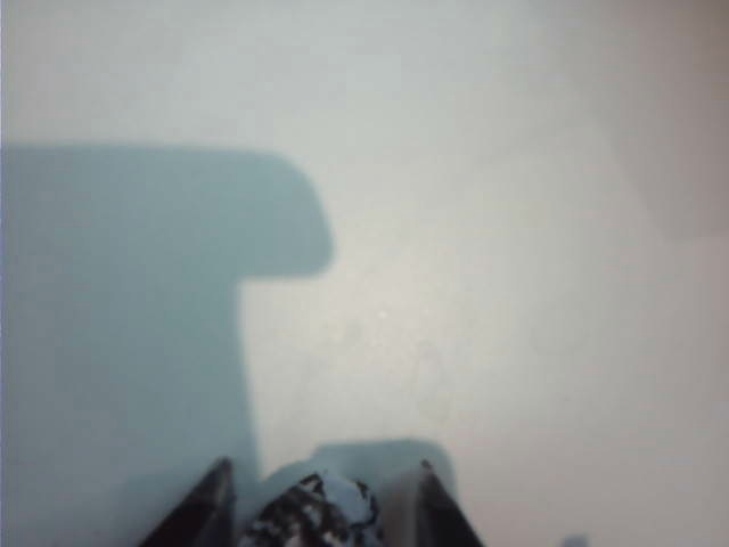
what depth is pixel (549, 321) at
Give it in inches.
Depth: 4.6 inches.
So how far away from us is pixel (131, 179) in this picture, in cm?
Its depth is about 10.2 centimetres.
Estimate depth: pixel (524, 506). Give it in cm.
Somewhere near 11.6 centimetres.
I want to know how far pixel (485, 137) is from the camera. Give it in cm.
Depth: 11.4 centimetres.
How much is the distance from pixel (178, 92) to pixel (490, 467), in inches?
roughly 4.0 inches
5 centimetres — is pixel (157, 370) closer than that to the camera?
no
